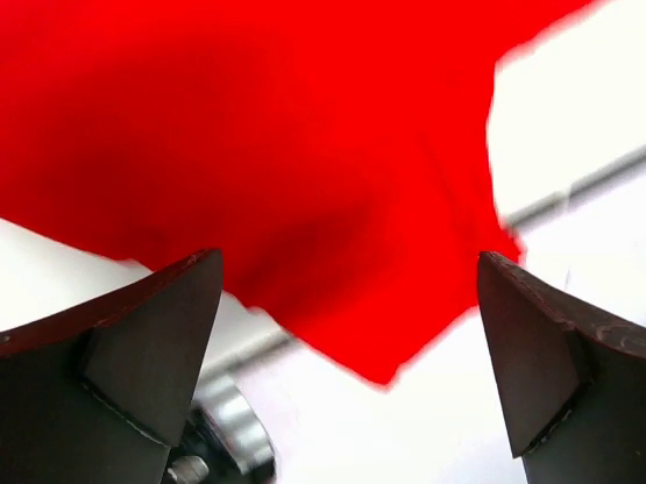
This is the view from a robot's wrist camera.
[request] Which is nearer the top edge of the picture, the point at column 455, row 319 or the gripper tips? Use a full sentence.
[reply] The gripper tips are closer to the top edge than the point at column 455, row 319.
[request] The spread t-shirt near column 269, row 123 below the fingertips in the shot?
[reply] No.
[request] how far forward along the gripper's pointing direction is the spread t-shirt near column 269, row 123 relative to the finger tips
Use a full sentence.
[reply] In the gripper's forward direction, the gap from the tips to the spread t-shirt near column 269, row 123 measures 0.08 m.
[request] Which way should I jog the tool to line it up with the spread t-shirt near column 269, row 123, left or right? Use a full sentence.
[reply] Horizontally, the spread t-shirt near column 269, row 123 is offset from the gripper to the left.
